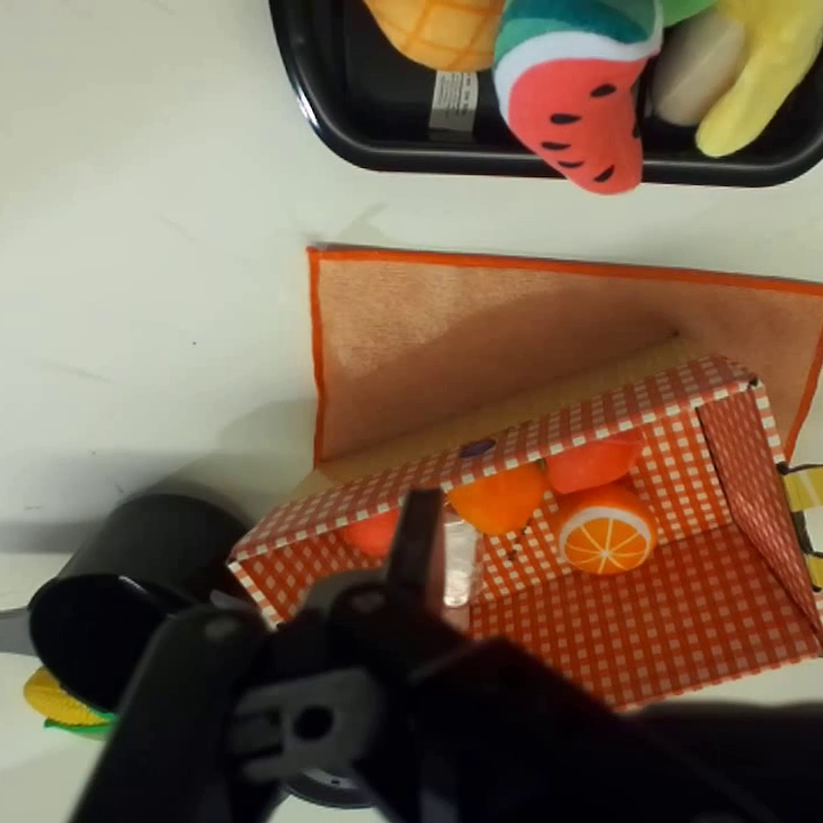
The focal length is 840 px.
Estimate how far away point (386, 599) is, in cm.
11.6
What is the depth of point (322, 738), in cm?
11.5
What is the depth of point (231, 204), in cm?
41.3
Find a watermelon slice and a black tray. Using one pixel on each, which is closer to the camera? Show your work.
Watermelon slice: at (576, 47), depth ≈ 24.6 cm
Black tray: at (364, 89), depth ≈ 38.3 cm
Comparison: 24.6 < 38.3
Answer: watermelon slice
